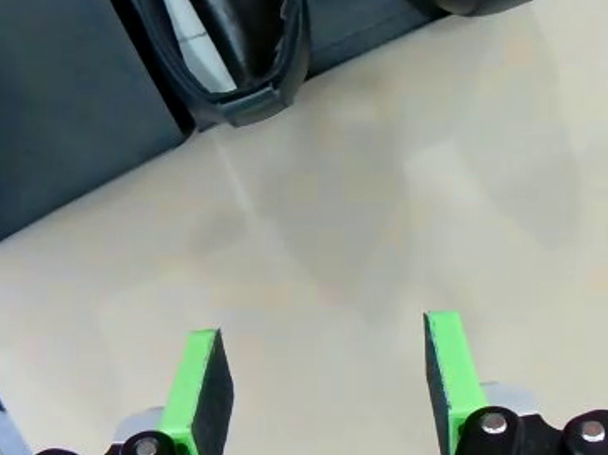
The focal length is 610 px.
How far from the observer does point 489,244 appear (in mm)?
385

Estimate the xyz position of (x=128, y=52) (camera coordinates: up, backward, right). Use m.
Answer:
(0.092, -0.309, -0.095)

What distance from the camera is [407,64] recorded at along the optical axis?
0.37 metres

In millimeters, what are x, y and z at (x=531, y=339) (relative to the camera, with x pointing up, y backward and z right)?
(-78, -392, 154)

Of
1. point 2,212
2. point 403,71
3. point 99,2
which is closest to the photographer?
point 99,2

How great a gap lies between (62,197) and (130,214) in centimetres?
6.5

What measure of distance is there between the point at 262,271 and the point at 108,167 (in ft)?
0.40

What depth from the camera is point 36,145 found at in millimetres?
327

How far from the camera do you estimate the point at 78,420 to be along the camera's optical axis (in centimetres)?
42.6

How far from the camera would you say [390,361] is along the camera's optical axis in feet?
1.32

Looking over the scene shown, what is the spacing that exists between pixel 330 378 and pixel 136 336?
13.6cm

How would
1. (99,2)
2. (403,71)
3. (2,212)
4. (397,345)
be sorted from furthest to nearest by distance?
(397,345) → (403,71) → (2,212) → (99,2)

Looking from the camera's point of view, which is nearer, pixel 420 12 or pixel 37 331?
pixel 420 12

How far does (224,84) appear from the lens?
28.3 cm

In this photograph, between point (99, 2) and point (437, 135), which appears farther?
point (437, 135)

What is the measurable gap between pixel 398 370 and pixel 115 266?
20.5cm

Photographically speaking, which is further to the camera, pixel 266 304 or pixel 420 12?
pixel 266 304

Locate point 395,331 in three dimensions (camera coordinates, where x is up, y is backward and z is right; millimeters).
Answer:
(-69, -398, 60)

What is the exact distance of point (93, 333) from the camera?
16.30 inches

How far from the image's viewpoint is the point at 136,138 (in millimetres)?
327

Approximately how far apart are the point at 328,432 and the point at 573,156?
251 millimetres

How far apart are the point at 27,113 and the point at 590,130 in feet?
1.15

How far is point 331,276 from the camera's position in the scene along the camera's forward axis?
0.40 meters
